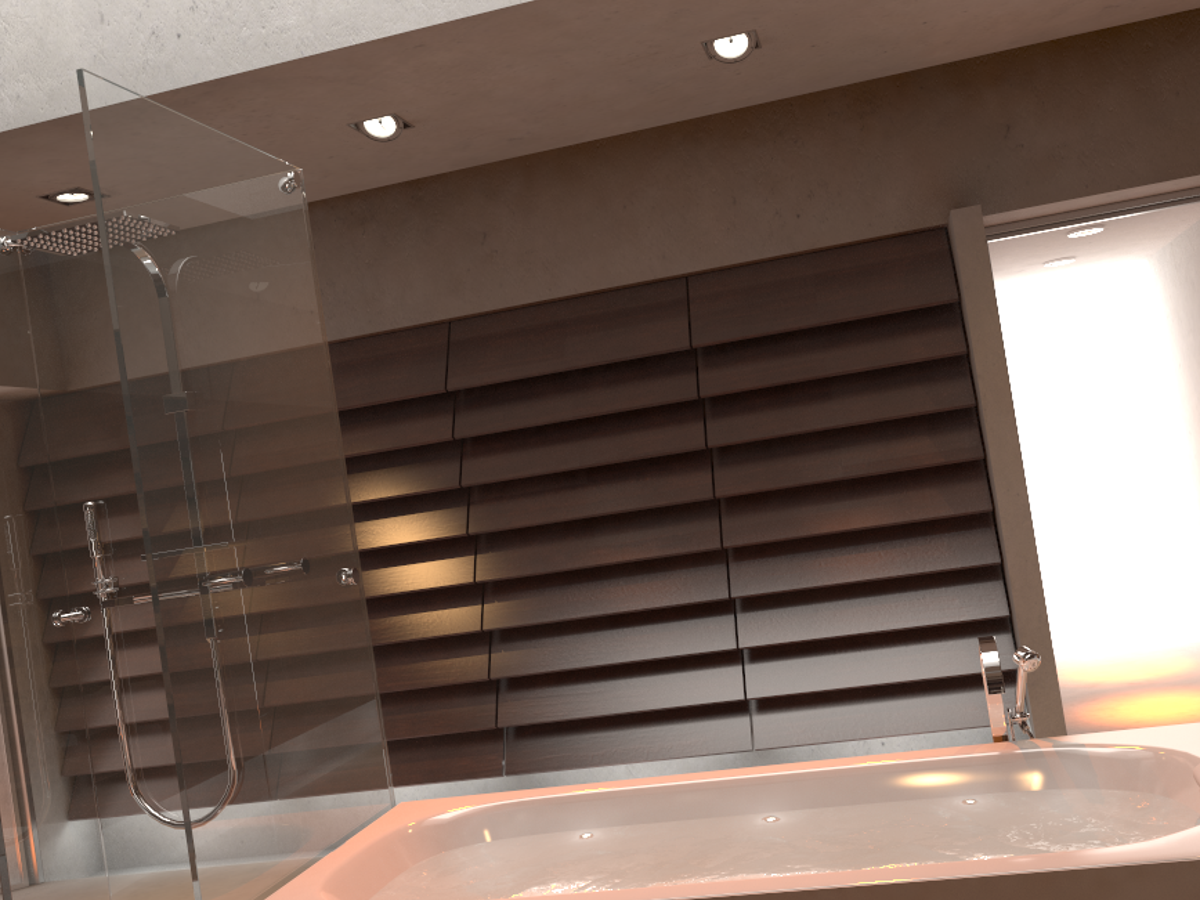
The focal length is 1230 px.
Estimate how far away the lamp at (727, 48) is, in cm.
369.8
